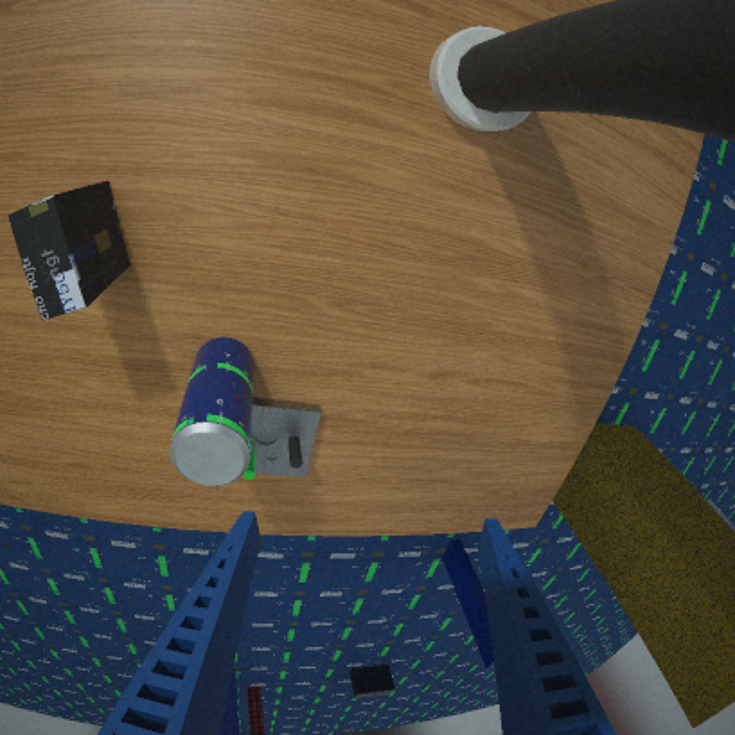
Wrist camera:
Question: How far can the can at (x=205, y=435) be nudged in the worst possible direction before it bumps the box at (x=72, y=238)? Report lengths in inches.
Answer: 3.7 inches.

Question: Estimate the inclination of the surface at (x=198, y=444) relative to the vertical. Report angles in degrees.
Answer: 90°.

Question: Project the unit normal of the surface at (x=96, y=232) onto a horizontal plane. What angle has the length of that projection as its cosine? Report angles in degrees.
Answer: 0°.

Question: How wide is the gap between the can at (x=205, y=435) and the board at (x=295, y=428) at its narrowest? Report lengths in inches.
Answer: 0.4 inches.

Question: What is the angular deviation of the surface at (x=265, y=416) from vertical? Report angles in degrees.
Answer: 89°.

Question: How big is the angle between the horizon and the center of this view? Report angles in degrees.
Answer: 59°.

